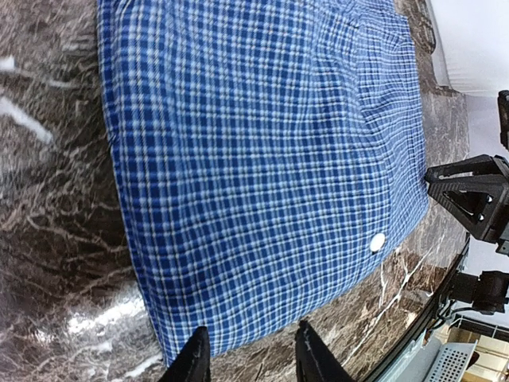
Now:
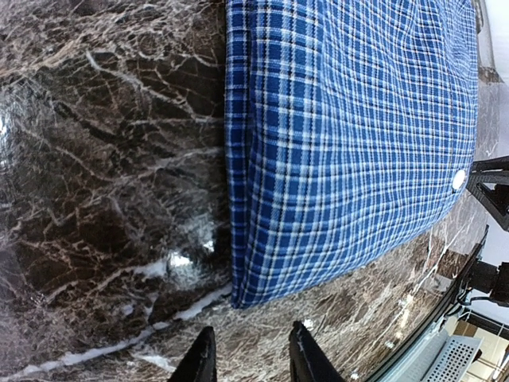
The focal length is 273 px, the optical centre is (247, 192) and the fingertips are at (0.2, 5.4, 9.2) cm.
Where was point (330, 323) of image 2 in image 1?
[270, 369]
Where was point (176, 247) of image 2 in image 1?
[115, 333]
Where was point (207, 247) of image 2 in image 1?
[138, 329]
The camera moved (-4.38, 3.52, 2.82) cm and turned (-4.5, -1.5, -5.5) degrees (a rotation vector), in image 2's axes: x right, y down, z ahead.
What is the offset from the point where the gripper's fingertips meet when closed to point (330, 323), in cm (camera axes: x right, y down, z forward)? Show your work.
Match in image 1: (270, 369)
Lens distortion: too large to triangulate
Estimated depth ≈ 15.6 cm
Right of the camera ≈ 5.3 cm
Down from the camera ≈ 8.4 cm
Offset = (right, down, depth) - fingertips = (5.3, 8.4, 15.6) - (0.2, 5.4, 9.2) = (5.1, 3.0, 6.4) cm
Between the fingers? no
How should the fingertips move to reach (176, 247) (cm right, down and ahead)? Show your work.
Match in image 1: (115, 333)
Lens distortion: too large to triangulate
Estimated depth ≈ 9.1 cm
Right of the camera = (x - centre x) × depth / focal length = (176 - 247) × 9.1 / 273 = -2.4 cm
Down from the camera = (y - centre y) × depth / focal length = (247 - 192) × 9.1 / 273 = 1.8 cm
Offset = (right, down, depth) - fingertips = (-2.4, 1.8, 9.1) - (0.2, 5.4, 9.2) = (-2.6, -3.6, -0.1) cm
Between the fingers? no
